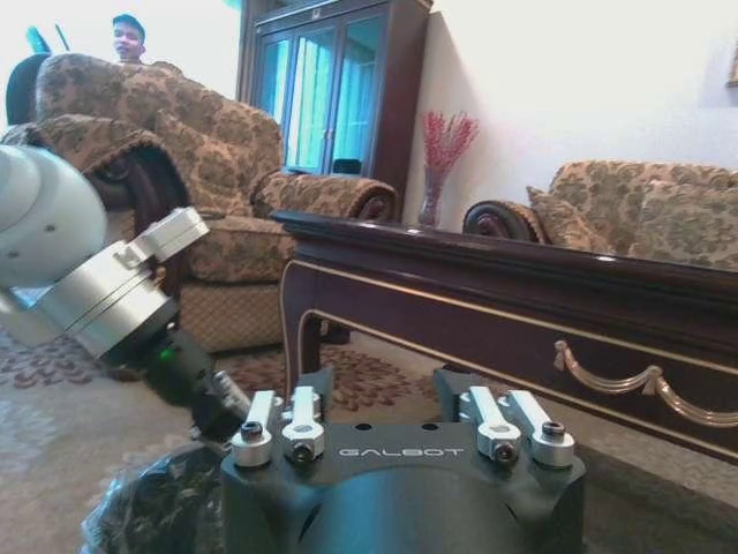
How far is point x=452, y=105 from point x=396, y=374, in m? 2.230
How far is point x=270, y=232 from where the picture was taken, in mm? 1422
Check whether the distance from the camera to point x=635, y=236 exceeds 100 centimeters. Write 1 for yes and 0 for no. 1
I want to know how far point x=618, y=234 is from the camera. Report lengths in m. 2.104
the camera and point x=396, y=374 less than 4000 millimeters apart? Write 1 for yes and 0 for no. 1
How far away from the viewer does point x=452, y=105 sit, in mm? 3114
